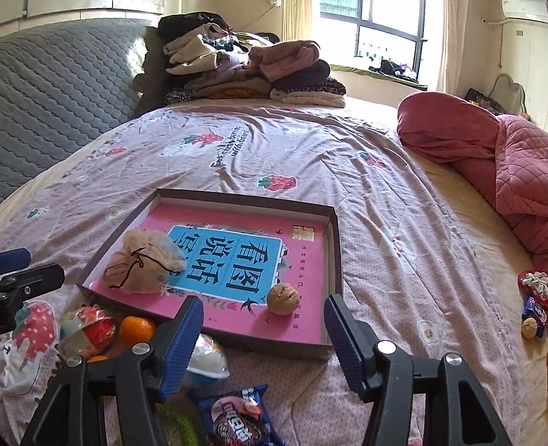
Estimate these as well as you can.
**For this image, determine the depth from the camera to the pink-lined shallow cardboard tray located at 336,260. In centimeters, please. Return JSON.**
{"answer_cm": 28.8}

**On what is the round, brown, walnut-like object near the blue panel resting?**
In the shallow pink-lined tray

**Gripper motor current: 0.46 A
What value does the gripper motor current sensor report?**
0.46 A

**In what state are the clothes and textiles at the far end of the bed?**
Piled up in a stack

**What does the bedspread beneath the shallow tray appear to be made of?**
The bedspread appears to be made of fabric.

